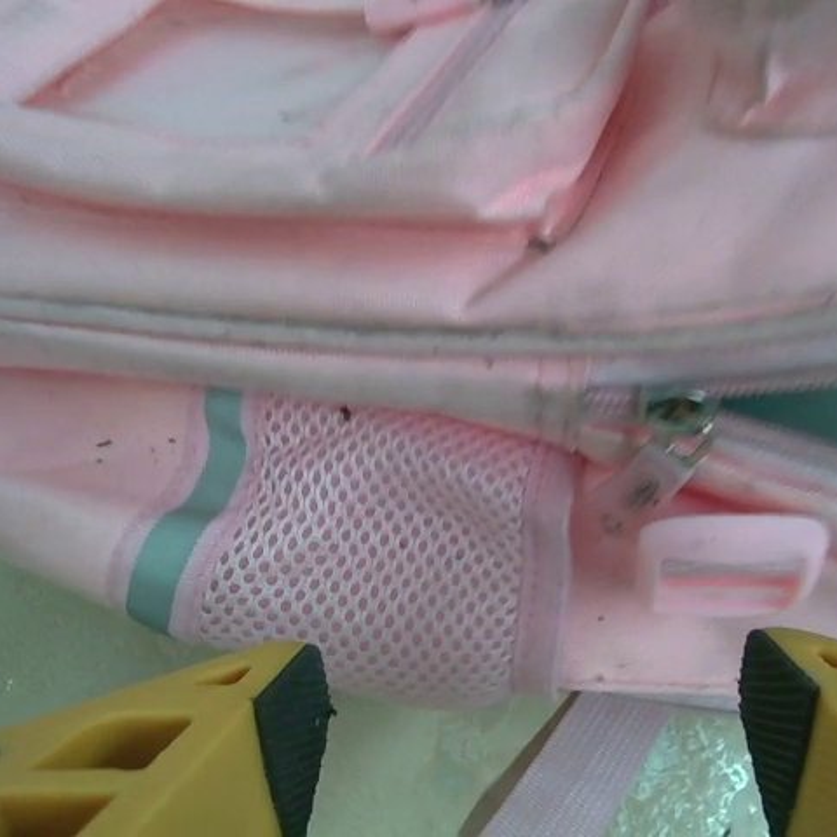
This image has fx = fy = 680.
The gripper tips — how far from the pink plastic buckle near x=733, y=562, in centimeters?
5.9
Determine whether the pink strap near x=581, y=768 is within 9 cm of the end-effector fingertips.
No
